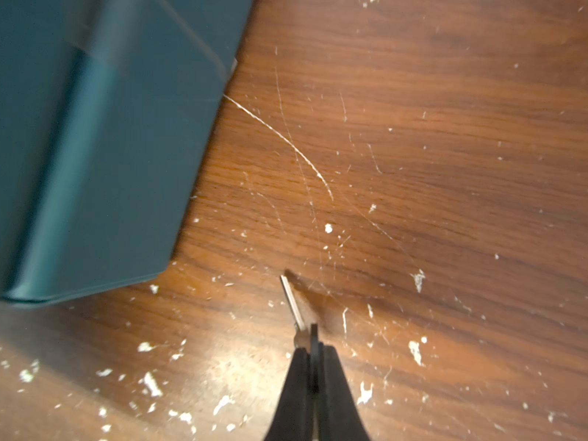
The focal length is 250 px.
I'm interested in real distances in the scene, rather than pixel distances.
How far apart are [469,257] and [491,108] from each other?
0.277 feet

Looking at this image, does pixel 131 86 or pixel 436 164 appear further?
pixel 436 164

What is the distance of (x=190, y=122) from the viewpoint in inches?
5.72

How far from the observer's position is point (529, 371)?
12.8 cm

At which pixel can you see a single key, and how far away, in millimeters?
(292, 303), 149 millimeters

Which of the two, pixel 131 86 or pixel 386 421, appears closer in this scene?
pixel 131 86

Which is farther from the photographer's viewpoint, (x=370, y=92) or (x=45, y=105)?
(x=370, y=92)

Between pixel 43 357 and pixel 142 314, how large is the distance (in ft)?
0.26

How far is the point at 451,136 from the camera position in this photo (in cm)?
14.6

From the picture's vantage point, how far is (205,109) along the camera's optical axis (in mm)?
155

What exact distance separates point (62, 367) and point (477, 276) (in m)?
0.27

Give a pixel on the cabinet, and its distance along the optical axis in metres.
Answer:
[56,153], 0.090 metres

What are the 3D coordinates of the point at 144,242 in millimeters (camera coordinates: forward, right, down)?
(137, -81, 11)

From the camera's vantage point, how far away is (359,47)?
0.527 ft

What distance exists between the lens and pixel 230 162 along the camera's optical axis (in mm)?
167

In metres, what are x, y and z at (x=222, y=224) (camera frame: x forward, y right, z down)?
(0.163, -0.046, 0.003)

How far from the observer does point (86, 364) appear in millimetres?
171

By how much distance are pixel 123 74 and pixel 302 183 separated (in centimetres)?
9.9

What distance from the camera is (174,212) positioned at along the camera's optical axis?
0.505 feet
